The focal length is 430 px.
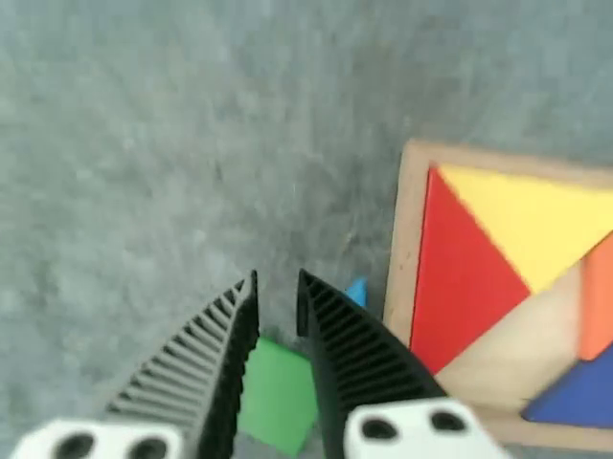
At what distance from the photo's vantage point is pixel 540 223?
0.527 ft

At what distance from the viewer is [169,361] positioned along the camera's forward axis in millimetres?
88

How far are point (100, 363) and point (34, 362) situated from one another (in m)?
0.02

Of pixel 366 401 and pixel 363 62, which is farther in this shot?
pixel 363 62

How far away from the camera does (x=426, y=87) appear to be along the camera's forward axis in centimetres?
15.9

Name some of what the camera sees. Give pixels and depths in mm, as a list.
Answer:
- tray (402, 239): 159 mm

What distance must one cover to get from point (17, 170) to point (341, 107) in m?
0.12

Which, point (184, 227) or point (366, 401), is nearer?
point (366, 401)

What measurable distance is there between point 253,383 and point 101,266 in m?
0.07

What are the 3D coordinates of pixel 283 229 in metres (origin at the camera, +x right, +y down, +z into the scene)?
(-0.005, 0.001, 0.159)

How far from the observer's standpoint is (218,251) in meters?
0.16

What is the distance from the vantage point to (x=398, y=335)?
0.16 meters

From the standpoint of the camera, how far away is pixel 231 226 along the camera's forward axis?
158 mm

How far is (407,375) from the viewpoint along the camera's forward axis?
86mm

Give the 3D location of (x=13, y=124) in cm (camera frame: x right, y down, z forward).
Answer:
(-9.9, -3.6, 15.2)

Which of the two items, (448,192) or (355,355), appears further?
(448,192)

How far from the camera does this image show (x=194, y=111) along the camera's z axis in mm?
157

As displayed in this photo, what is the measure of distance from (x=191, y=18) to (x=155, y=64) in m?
0.02
